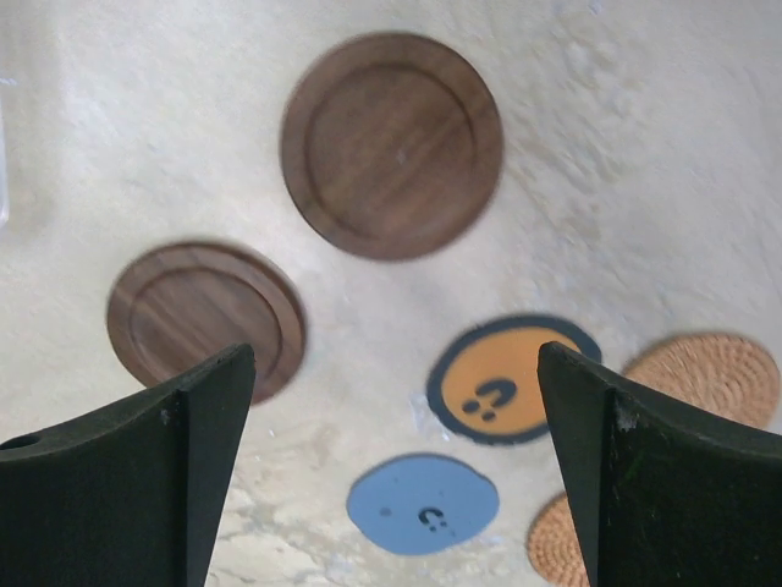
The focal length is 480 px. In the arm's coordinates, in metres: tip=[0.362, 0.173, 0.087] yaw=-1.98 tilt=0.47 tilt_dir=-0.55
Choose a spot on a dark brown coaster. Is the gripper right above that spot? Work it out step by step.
Dark brown coaster: pixel (392, 146)
Spot straight below the gripper: (384, 263)
Error right in the image: about 0.004 m
Error up in the image: about 0.052 m
Image right, in the arm's axes = (cos(yaw), sin(yaw)) = (cos(-1.98), sin(-1.98)) = (-0.398, -0.917)
Image up, in the arm's axes = (-sin(yaw), cos(yaw)) = (0.917, -0.398)
Move = error right * image right + error up * image up = 0.004 * (-0.398, -0.917) + 0.052 * (0.917, -0.398) = (0.046, -0.024) m
Goal = tip + move = (0.362, 0.173) + (0.046, -0.024) = (0.408, 0.149) m
Distance to move = sqrt(0.046^2 + (-0.024)^2) = 0.052 m
Lined up (within 0.02 m)? 0.052 >= 0.02, so no
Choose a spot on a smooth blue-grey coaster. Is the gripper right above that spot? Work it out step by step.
Smooth blue-grey coaster: pixel (419, 504)
Spot straight below the gripper: (384, 263)
Error right in the image: about 0.018 m
Error up in the image: about -0.155 m
Image right, in the arm's axes = (cos(yaw), sin(yaw)) = (cos(-1.98), sin(-1.98)) = (-0.398, -0.917)
Image up, in the arm's axes = (-sin(yaw), cos(yaw)) = (0.917, -0.398)
Move = error right * image right + error up * image up = 0.018 * (-0.398, -0.917) + (-0.155) * (0.917, -0.398) = (-0.149, 0.045) m
Goal = tip + move = (0.362, 0.173) + (-0.149, 0.045) = (0.213, 0.218) m
Distance to move = sqrt((-0.149)^2 + 0.045^2) = 0.156 m
Lined up (within 0.02 m)? 0.156 >= 0.02, so no
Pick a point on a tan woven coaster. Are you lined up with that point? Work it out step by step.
Tan woven coaster: pixel (723, 373)
Spot straight below the gripper: (384, 263)
Error right in the image: about 0.182 m
Error up in the image: about -0.067 m
Image right, in the arm's axes = (cos(yaw), sin(yaw)) = (cos(-1.98), sin(-1.98)) = (-0.398, -0.917)
Image up, in the arm's axes = (-sin(yaw), cos(yaw)) = (0.917, -0.398)
Move = error right * image right + error up * image up = 0.182 * (-0.398, -0.917) + (-0.067) * (0.917, -0.398) = (-0.134, -0.140) m
Goal = tip + move = (0.362, 0.173) + (-0.134, -0.140) = (0.228, 0.033) m
Distance to move = sqrt((-0.134)^2 + (-0.140)^2) = 0.194 m
Lined up (within 0.02 m)? 0.194 >= 0.02, so no
